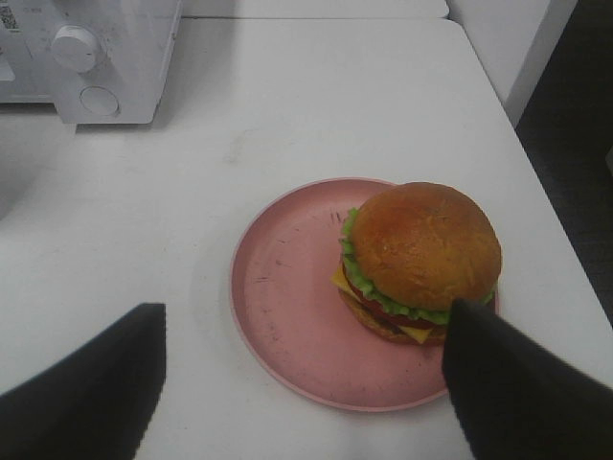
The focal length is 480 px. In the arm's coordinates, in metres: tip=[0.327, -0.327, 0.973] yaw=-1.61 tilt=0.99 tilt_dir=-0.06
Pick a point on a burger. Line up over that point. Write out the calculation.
Burger: at (421, 259)
Spot straight below the gripper: below the image
Error right in the image ≈ 0.080 m
Error up in the image ≈ 0.104 m
Image right, in the arm's axes = (cos(yaw), sin(yaw)) = (cos(-1.61), sin(-1.61)) = (-0.039, -0.999)
Image up, in the arm's axes = (-sin(yaw), cos(yaw)) = (0.999, -0.039)
Move = error right × image right + error up × image up = 0.080 × (-0.039, -0.999) + 0.104 × (0.999, -0.039) = (0.101, -0.084) m
Target = tip + move = (0.327, -0.327) + (0.101, -0.084) = (0.428, -0.411) m
Distance to move = √(0.101² + (-0.084)²) = 0.131 m
Lined up already (within 0.02 m)? 0.131 ≥ 0.02, so no
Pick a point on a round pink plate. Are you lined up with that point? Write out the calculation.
Round pink plate: at (287, 307)
Spot straight below the gripper: below the image
Error right in the image ≈ -0.001 m
Error up in the image ≈ 0.114 m
Image right, in the arm's axes = (cos(yaw), sin(yaw)) = (cos(-1.61), sin(-1.61)) = (-0.039, -0.999)
Image up, in the arm's axes = (-sin(yaw), cos(yaw)) = (0.999, -0.039)
Move = error right × image right + error up × image up = -0.001 × (-0.039, -0.999) + 0.114 × (0.999, -0.039) = (0.114, -0.003) m
Target = tip + move = (0.327, -0.327) + (0.114, -0.003) = (0.441, -0.330) m
Distance to move = √(0.114² + (-0.003)²) = 0.114 m
Lined up (within 0.02 m)? 0.114 ≥ 0.02, so no
